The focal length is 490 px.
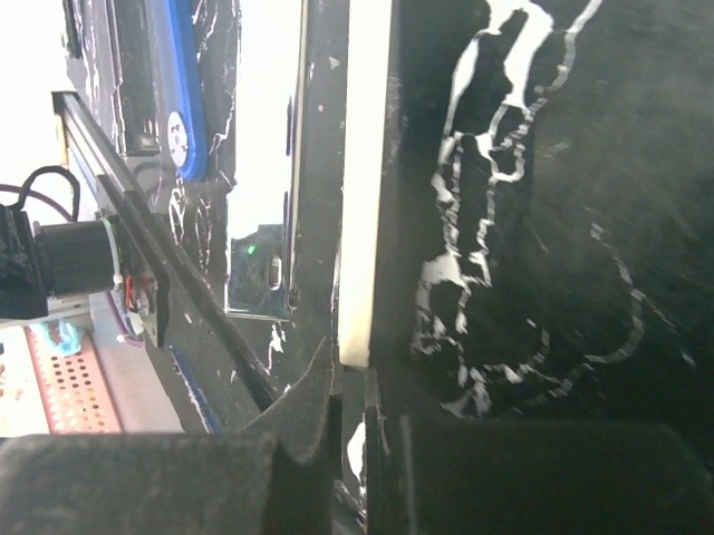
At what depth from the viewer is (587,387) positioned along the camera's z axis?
9.8cm

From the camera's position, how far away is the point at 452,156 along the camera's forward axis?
11.7 cm

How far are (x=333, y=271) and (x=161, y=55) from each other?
17.6 centimetres

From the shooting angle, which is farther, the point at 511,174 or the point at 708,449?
the point at 511,174

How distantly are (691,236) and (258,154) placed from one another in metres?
0.159

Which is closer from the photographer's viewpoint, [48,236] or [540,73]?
[540,73]

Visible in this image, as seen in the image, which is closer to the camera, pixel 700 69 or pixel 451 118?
pixel 700 69

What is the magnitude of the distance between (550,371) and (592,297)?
0.80 inches

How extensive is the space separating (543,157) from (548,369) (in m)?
0.046

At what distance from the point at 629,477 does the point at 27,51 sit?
721 mm

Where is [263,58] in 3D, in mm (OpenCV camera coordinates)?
(-35, -79, 183)

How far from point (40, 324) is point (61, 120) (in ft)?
1.023

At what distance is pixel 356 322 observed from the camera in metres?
0.129

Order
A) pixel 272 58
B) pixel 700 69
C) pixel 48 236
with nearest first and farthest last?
pixel 700 69, pixel 272 58, pixel 48 236

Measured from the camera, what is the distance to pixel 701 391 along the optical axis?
0.081 m

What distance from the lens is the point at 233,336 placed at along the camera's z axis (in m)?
0.268

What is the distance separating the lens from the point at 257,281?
22.0 centimetres

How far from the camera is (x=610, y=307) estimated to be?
92 millimetres

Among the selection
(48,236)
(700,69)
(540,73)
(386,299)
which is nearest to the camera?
(700,69)

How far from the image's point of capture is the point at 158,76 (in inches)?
10.81

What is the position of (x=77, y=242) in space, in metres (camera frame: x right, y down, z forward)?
(-0.228, -0.020, 0.395)

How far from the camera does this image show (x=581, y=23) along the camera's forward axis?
87 millimetres

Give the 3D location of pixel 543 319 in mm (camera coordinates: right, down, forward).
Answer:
(41, 11, 104)
